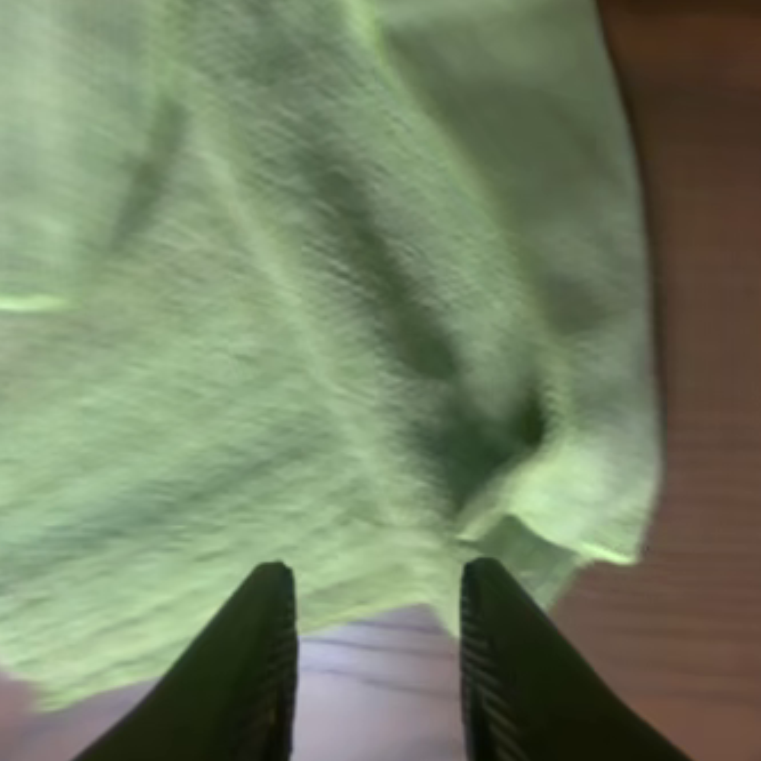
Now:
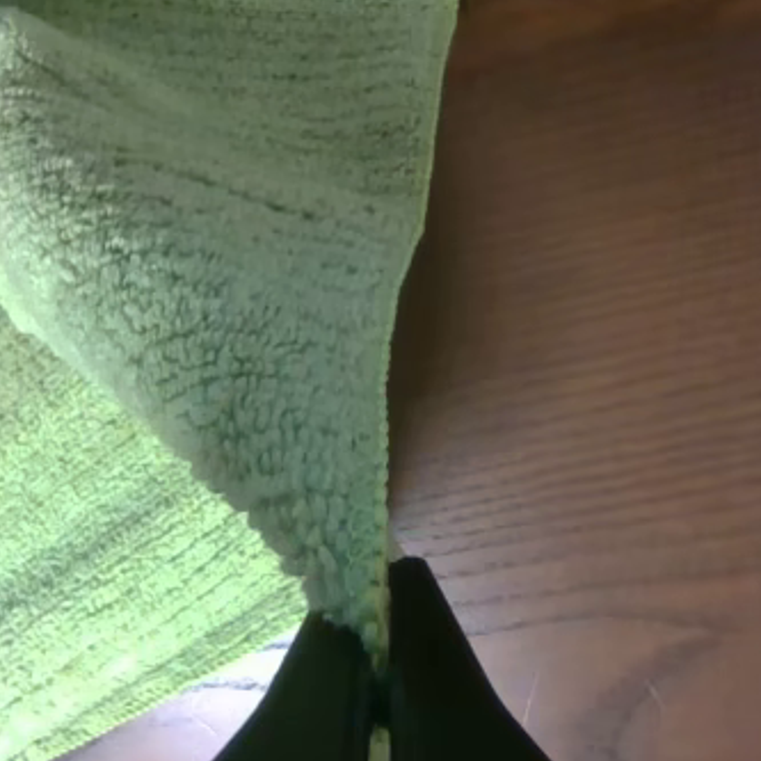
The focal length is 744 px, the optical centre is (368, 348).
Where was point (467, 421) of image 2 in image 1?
[685, 488]
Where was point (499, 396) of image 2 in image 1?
[729, 471]
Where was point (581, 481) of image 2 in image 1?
out of view
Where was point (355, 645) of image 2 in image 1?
on the gripper
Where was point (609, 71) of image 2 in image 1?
out of view
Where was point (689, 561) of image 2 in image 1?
out of view
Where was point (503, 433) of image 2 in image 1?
[719, 508]
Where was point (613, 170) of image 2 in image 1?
out of view
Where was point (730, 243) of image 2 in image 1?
out of view
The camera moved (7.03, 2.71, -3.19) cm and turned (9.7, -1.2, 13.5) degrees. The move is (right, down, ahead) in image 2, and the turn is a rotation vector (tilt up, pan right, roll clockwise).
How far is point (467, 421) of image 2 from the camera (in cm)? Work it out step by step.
Same point in image 1: (685, 488)
Lens distortion: small
Corrected for the turn = (685, 488) rotated by (-9.7, 1.2, -13.5) degrees = (757, 539)
Parallax in x = 757 - 467 = 290 px
Pixels from centre = 757 - 368 = 389 px
Depth = (focal length × move right - pixels from centre × move ahead) / parallax = (744 × 7.03 - 389 × (-3.19)) / 290 = (5230.32 - (-1240.91)) / 290 = 6471.23 / 290 = 22.3 cm
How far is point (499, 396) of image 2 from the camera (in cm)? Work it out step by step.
Same point in image 1: (729, 471)
Lens distortion: small
Corrected for the turn = (729, 471) rotated by (-9.7, 1.2, -13.5) degrees = (796, 511)
Parallax in x = 796 - 499 = 297 px
Pixels from centre = 796 - 368 = 428 px
Depth = (focal length × move right - pixels from centre × move ahead) / parallax = (744 × 7.03 - 428 × (-3.19)) / 297 = (5230.32 - (-1365.32)) / 297 = 6595.64 / 297 = 22.2 cm
